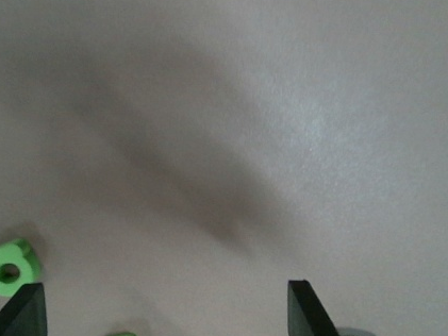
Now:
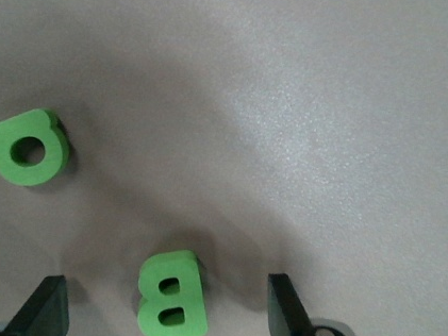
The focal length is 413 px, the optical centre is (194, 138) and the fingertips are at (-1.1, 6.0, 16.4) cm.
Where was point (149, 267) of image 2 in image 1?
out of view
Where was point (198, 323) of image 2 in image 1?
out of view
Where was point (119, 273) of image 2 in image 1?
out of view
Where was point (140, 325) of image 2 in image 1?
out of view
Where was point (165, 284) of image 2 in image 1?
out of view
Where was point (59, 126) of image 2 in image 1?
[31, 252]
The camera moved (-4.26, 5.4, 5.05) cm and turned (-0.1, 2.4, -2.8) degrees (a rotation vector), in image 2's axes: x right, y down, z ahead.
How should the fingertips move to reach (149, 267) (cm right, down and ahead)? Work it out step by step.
Match in image 1: out of view, so can't triangulate
Estimated depth ≈ 14.5 cm
Right of the camera = (x - centre x) * depth / focal length = (149 - 194) * 14.5 / 413 = -1.6 cm
Down from the camera = (y - centre y) * depth / focal length = (267 - 138) * 14.5 / 413 = 4.5 cm
Offset = (right, down, depth) - fingertips = (-1.6, 4.5, 14.5) - (-1.1, 6.0, 16.4) = (-0.5, -1.5, -1.9) cm
Is that point where the fingertips would close? maybe
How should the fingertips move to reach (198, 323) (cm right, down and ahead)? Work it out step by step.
Match in image 1: out of view, so can't triangulate
Estimated depth ≈ 14.8 cm
Right of the camera = (x - centre x) * depth / focal length = (198 - 194) * 14.8 / 413 = 0.1 cm
Down from the camera = (y - centre y) * depth / focal length = (323 - 138) * 14.8 / 413 = 6.6 cm
Offset = (right, down, depth) - fingertips = (0.1, 6.6, 14.8) - (-1.1, 6.0, 16.4) = (1.2, 0.6, -1.6) cm
Is that point where the fingertips would close? yes
